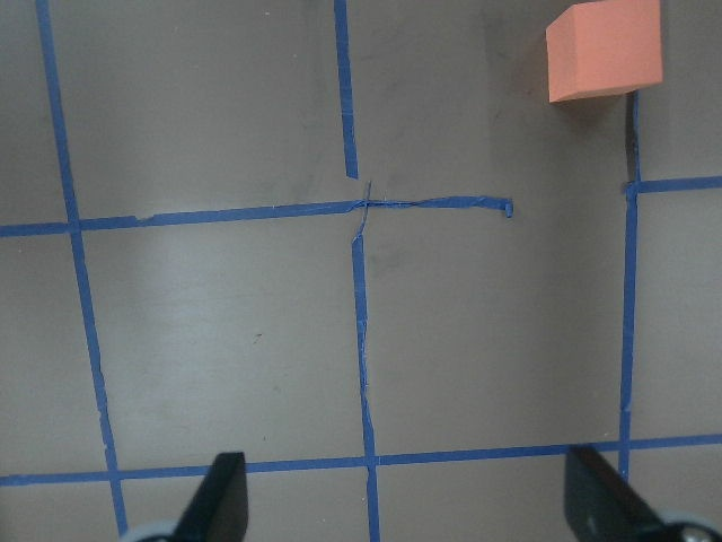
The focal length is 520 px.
In the photo, the orange block is found to the right of the gripper.
The gripper's vertical error to the orange block, expressed in its own frame, is 19.7 centimetres up.
The depth at the orange block is 37.0 centimetres.
